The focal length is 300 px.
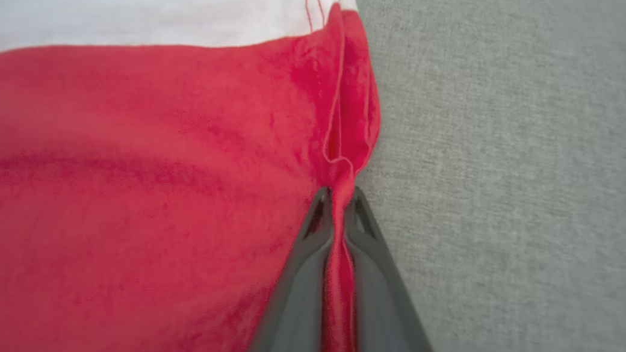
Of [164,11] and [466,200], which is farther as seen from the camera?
[164,11]

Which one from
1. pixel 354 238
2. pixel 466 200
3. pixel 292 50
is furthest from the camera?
pixel 292 50

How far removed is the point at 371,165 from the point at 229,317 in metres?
0.064

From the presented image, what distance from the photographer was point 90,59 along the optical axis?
12.1cm

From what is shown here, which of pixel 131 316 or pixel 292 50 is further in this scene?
pixel 292 50

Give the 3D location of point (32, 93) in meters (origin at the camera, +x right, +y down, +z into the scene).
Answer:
(-0.106, -0.031, 0.113)

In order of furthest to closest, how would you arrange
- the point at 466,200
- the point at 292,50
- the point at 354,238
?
1. the point at 292,50
2. the point at 466,200
3. the point at 354,238

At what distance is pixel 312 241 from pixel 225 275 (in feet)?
0.099

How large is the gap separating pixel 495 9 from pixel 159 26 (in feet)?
0.515

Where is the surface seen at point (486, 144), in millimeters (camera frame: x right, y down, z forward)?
(65, -12, 108)

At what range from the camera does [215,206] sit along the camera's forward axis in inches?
3.85

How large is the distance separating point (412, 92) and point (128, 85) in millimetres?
111

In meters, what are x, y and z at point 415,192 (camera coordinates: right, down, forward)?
(0.035, 0.006, 0.100)

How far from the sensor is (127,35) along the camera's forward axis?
12.6 centimetres

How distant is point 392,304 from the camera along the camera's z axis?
0.061 metres

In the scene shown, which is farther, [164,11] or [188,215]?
[164,11]

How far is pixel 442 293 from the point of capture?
8.8 cm

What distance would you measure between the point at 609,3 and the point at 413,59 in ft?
0.421

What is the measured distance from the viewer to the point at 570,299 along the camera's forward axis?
0.287 ft

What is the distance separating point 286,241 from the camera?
0.093 metres

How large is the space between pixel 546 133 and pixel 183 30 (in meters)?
0.154

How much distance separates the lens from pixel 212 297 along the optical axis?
8.8cm

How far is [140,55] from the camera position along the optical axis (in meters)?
0.122
